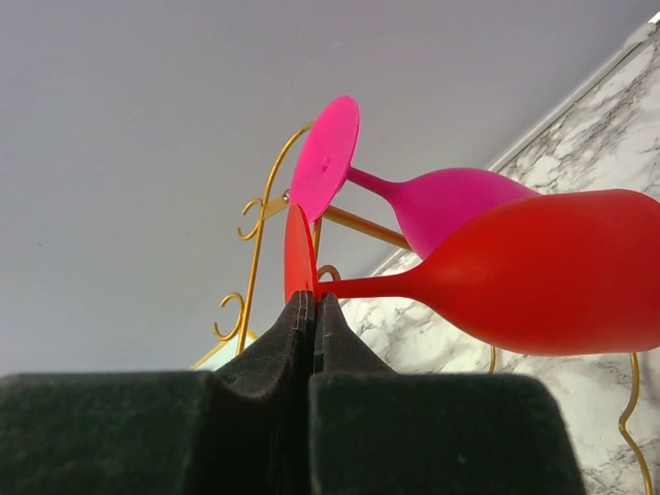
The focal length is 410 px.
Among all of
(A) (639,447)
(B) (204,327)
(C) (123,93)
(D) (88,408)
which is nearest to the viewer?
(D) (88,408)

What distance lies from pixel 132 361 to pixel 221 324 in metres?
0.241

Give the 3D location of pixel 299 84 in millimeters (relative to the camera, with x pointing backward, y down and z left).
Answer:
(-437, -181, 36)

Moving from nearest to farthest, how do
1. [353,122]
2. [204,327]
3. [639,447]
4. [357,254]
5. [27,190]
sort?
[353,122] → [639,447] → [27,190] → [357,254] → [204,327]

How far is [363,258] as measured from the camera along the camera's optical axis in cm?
71.2

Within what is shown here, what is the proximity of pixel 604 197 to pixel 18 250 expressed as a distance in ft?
2.116

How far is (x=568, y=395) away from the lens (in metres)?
0.401

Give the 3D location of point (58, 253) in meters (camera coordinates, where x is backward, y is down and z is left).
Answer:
(-0.549, 0.004, 0.377)

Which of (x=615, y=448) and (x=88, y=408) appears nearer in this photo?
(x=88, y=408)

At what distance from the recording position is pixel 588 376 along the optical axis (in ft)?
1.281

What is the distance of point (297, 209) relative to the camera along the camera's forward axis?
0.173 m

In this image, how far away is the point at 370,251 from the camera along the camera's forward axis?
697 mm

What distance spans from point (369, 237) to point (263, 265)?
18.2cm

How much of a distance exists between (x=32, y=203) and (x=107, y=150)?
0.417 feet

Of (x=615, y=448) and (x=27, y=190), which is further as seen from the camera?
(x=27, y=190)

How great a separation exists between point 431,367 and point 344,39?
1.392 ft

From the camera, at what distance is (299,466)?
70 mm

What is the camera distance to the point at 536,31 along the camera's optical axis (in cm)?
43.5

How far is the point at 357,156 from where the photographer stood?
21.02 inches

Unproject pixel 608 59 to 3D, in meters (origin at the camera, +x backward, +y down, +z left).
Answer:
(-0.463, -0.222, -0.320)

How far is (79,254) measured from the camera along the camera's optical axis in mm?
559

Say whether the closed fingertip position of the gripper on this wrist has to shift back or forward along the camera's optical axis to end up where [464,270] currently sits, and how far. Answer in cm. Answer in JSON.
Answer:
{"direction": "forward", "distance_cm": 2.2}

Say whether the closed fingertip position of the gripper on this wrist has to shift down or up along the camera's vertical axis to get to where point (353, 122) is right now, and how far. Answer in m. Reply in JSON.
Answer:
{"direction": "up", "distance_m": 0.083}

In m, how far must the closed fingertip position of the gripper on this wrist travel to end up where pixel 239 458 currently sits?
0.103

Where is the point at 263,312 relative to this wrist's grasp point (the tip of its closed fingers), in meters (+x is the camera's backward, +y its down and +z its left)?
(-0.638, 0.102, 0.130)

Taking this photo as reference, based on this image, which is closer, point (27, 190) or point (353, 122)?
point (353, 122)

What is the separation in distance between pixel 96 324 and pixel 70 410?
80.1cm
